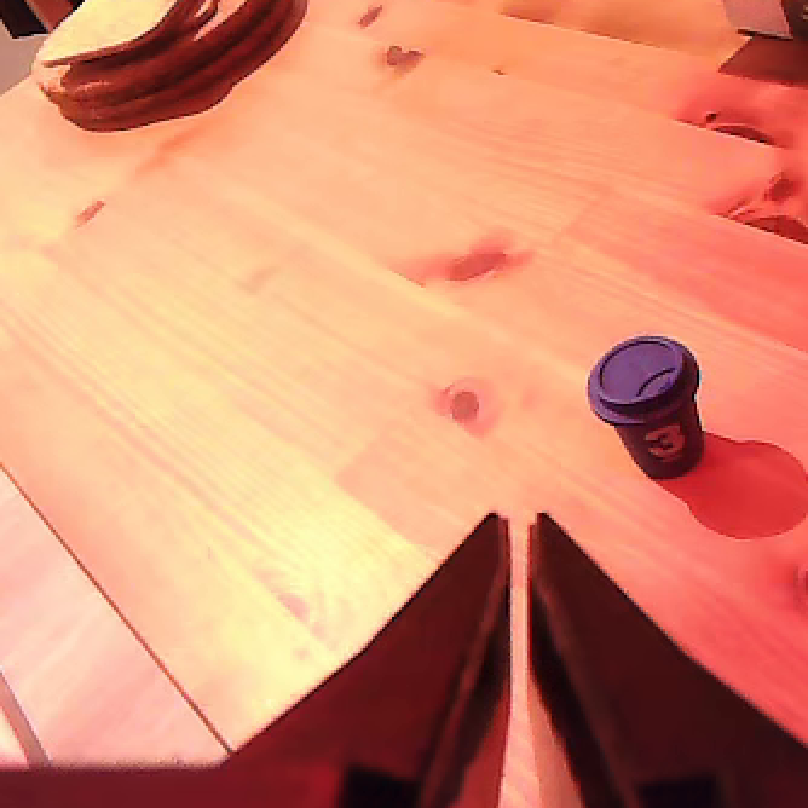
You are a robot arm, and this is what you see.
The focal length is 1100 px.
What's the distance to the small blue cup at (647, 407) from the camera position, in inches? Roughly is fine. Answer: 14
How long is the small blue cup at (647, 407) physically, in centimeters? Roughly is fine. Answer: 5
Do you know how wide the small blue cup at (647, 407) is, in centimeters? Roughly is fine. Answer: 3
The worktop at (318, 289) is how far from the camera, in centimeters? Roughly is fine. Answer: 53
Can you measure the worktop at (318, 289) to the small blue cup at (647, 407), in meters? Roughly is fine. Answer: 0.23
